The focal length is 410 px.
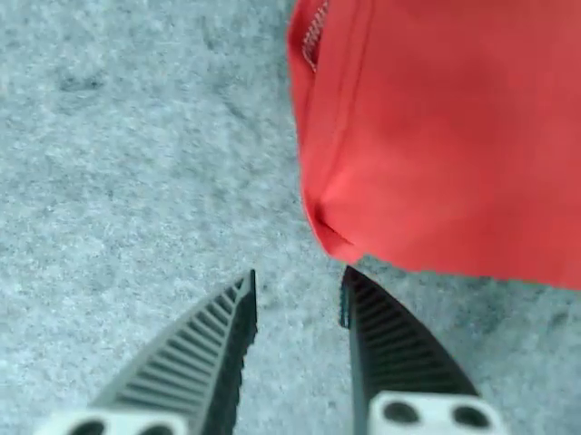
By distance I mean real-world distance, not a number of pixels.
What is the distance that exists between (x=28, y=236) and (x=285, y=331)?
144 millimetres

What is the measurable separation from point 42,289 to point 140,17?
150mm

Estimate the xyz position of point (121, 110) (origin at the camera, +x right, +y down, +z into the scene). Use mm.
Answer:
(-77, -50, 189)

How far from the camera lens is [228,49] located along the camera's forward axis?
181 millimetres

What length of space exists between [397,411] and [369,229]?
0.438 feet

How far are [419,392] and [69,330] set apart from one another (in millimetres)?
215

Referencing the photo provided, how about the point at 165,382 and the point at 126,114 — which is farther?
the point at 126,114

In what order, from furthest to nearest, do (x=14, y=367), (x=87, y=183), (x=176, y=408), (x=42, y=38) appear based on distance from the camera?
(x=14, y=367), (x=87, y=183), (x=42, y=38), (x=176, y=408)

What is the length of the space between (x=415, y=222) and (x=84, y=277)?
175mm

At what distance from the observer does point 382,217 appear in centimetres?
20.0

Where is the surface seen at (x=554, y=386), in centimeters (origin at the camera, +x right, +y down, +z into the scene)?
(16.4, 10.4, 25.4)

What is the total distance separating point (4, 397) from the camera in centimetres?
24.9

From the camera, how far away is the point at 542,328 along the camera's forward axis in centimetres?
23.7

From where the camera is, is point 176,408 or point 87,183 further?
point 87,183

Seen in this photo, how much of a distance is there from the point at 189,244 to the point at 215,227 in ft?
0.055

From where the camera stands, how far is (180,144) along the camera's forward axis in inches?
7.69

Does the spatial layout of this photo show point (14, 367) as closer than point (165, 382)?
No

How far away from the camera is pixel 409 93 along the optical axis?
0.180 m

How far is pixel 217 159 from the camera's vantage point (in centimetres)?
19.8

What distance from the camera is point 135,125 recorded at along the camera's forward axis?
7.56 inches

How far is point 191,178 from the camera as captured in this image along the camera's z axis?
201mm

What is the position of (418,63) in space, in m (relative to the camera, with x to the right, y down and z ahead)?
(0.055, -0.066, 0.176)

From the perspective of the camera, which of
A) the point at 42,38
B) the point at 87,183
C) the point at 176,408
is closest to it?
the point at 176,408
